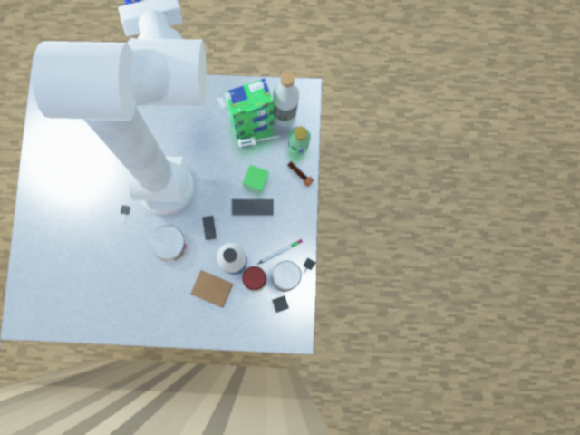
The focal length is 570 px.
viewer distance to the bottle at x=232, y=258: 116 cm.
closer one (the pencil at x=280, y=251, the spot at x=563, y=132): The pencil at x=280, y=251.
lens-to-spot at x=63, y=352 distance: 211 cm.
the can at x=168, y=243 depth (from camera): 131 cm.
the spot at x=263, y=73 z-depth: 232 cm.
the pencil at x=280, y=251 → the can at x=168, y=243 length: 27 cm.
depth reading for the spot at x=523, y=258: 224 cm.
the spot at x=501, y=41 depth from viewpoint: 238 cm.
